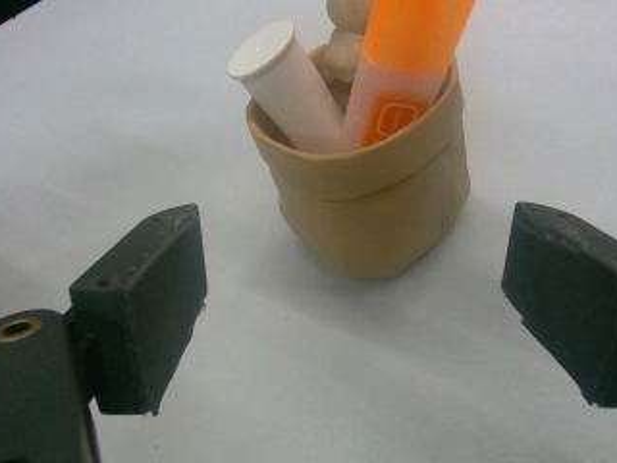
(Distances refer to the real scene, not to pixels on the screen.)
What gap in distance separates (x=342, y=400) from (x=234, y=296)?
7.0 cm

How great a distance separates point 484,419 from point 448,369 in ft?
0.068

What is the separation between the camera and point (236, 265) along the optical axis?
0.208 metres

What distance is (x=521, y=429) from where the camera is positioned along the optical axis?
0.139 metres

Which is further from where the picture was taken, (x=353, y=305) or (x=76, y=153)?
(x=76, y=153)

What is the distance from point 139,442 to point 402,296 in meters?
0.119

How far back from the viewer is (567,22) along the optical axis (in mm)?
276

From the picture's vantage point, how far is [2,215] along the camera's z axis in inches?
10.80

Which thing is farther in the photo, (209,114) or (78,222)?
(209,114)

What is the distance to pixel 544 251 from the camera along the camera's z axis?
8.4 cm

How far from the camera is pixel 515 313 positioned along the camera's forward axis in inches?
6.42

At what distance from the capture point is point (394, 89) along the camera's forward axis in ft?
0.411

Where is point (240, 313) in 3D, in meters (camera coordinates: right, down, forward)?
(-0.031, 0.037, 0.191)

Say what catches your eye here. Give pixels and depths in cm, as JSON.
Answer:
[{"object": "marker", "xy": [403, 66], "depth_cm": 12.1}]

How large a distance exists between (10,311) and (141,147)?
0.415 ft

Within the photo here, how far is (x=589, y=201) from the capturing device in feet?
0.615

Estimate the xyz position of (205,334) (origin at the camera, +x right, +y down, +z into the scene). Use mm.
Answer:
(-46, 46, 188)

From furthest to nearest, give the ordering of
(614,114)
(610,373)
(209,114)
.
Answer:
(209,114)
(614,114)
(610,373)
